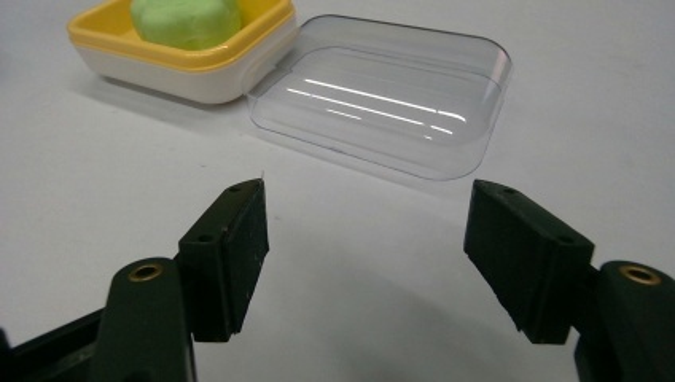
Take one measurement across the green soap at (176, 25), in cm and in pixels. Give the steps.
Real span ≈ 5.9 cm
Edges: (134, 25), (239, 25)
Span in the image = 239 - 134 = 105 px
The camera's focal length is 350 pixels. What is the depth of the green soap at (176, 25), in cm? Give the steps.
Distance = focal length × real span / span in the image = 350 × 5.9 / 105 = 19.7 cm
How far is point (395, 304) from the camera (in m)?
0.121
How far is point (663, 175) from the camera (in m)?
0.149
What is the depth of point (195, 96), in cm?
19.5
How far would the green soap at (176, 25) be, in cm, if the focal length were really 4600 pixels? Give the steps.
Distance = focal length × real span / span in the image = 4600 × 5.9 / 105 = 258.5 cm
